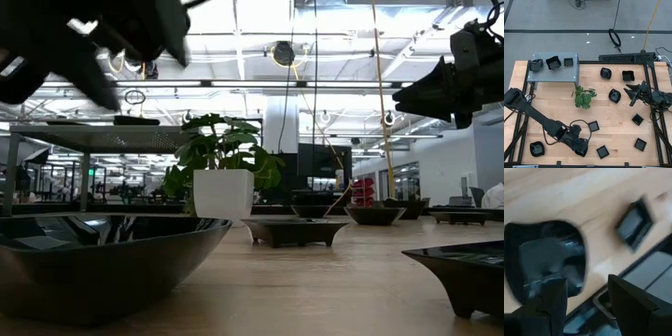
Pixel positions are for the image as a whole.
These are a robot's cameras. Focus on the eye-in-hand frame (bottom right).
> What's the distance between the gripper's fingertips and the small square plate at 634,223?
5.5 inches
> What's the distance between the gripper's fingertips and the rounded plate at 546,261?
1.7 inches
